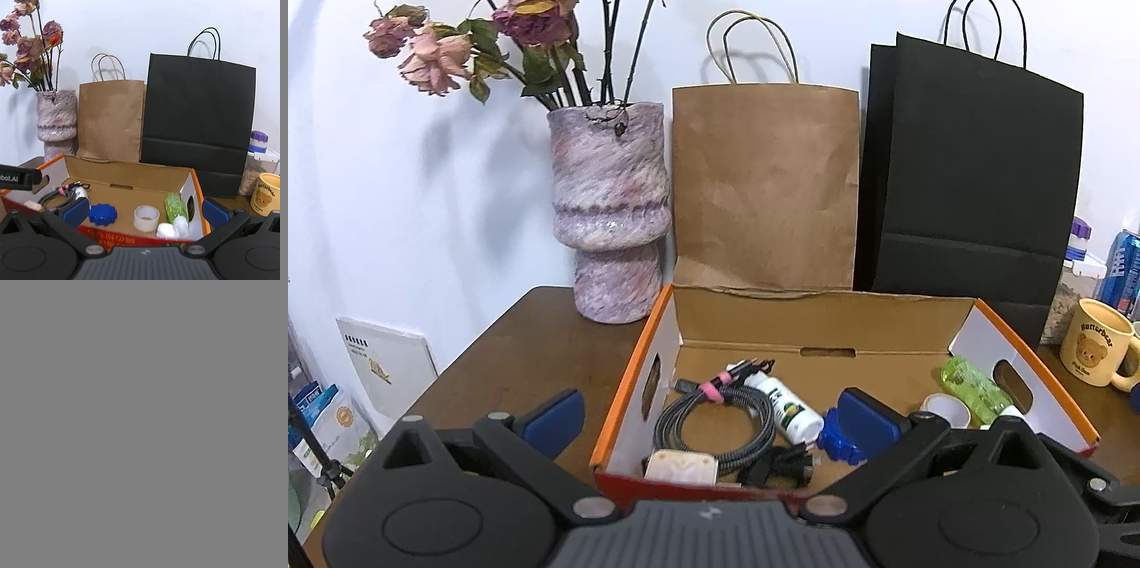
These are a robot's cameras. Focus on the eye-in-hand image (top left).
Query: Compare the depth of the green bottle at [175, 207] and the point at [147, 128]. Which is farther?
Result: the point at [147, 128]
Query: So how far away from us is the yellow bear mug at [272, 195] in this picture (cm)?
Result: 27.9 cm
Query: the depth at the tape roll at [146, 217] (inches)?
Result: 11.4 in
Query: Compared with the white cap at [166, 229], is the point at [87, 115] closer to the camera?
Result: nope
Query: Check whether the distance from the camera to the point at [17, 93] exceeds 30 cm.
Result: yep
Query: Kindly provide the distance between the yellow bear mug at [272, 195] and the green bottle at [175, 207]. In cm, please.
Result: 22.3 cm
